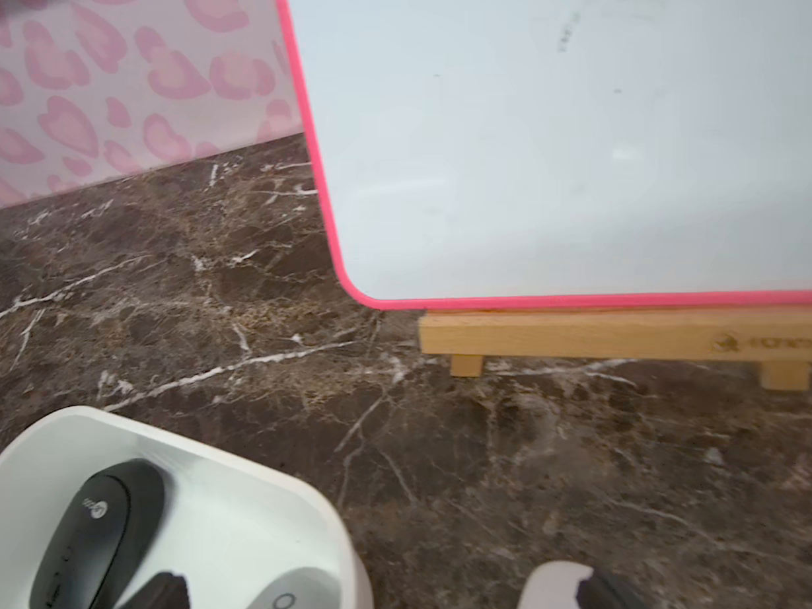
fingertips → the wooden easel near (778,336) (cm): 19.5
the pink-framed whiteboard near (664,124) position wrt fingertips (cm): right by 11.4 / up by 8.2 / forward by 13.3
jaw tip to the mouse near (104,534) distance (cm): 23.6
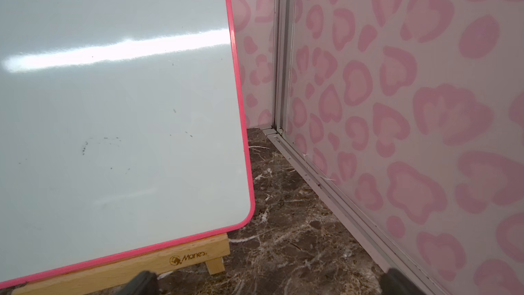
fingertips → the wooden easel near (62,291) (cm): 23.2
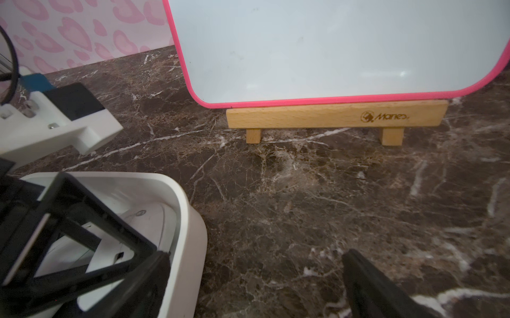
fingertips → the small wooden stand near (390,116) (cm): 15.9
